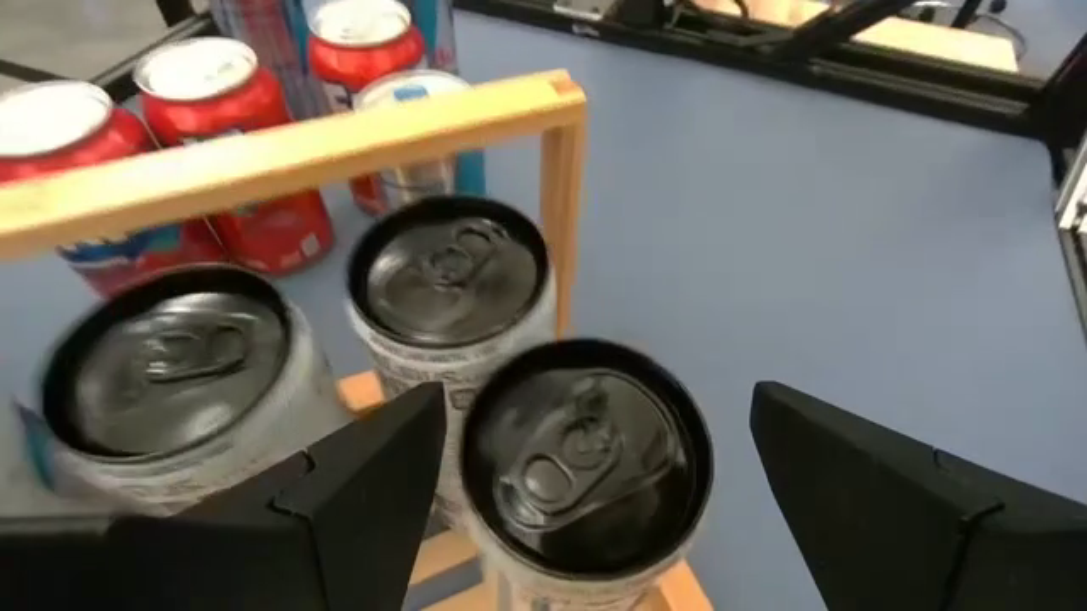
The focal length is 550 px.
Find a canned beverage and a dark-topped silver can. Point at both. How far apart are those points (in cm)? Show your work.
Canned beverage: pixel (450, 277), depth ≈ 14.1 cm
Dark-topped silver can: pixel (586, 450), depth ≈ 10.9 cm
Difference in the image plane ≈ 4.9 cm
Depth difference = 14.1 − 10.9 = 3.2 cm
Straight-line distance = √(difference in the image plane² + depth difference²) = √(4.9² + 3.2²) = 5.9 cm
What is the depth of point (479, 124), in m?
0.17
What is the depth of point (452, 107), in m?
0.17
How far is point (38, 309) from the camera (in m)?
0.32
